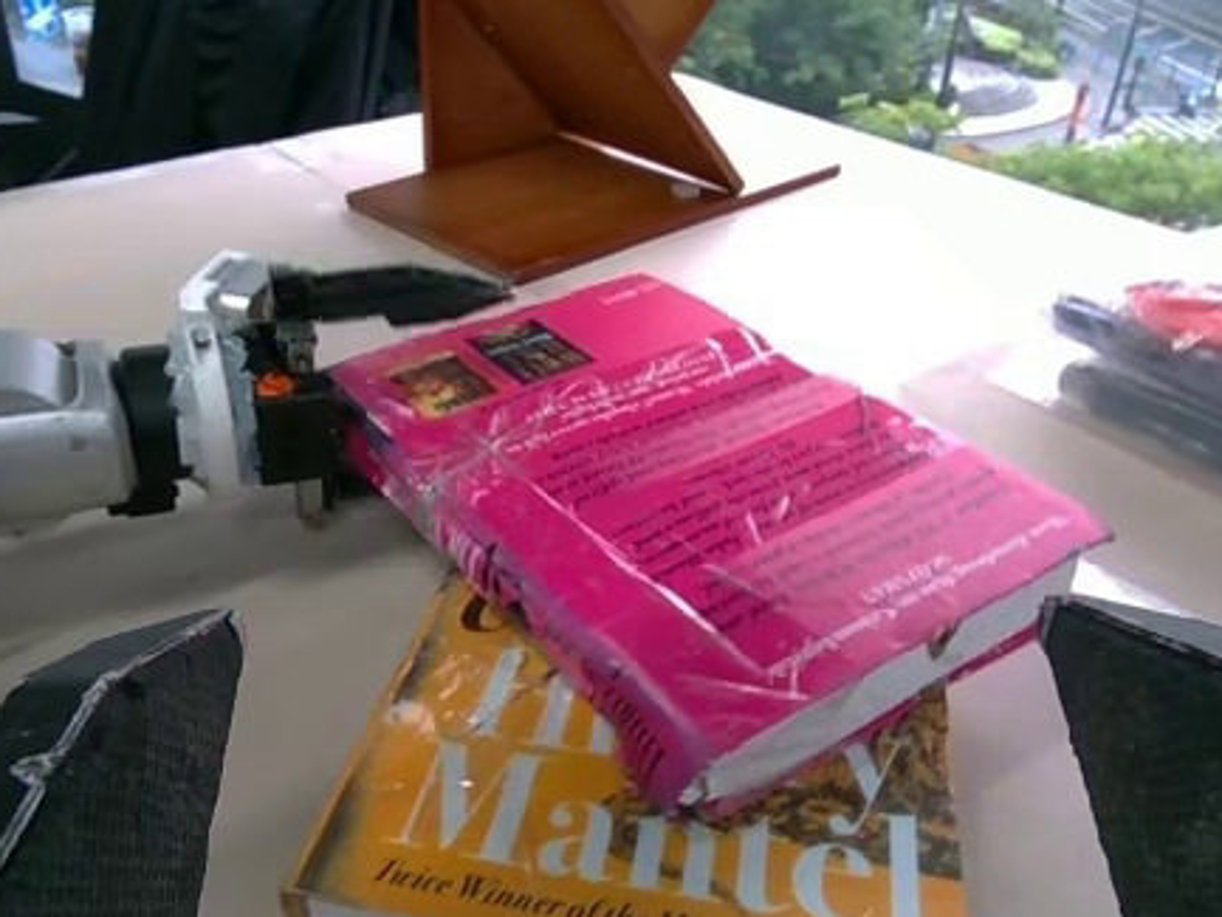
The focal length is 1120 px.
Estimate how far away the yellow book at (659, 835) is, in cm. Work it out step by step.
Actual span ≈ 15.1 cm
Opposite edges: (353, 765), (964, 905)
Apparent span = sqrt((964 - 353)^2 + (905 - 765)^2) = 627 px
Depth = focal length * actual span / apparent span = 1120 * 15.1 / 627 = 27.0 cm
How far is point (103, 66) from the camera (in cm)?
93.3
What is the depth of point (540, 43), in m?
0.639
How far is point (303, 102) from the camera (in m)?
0.908
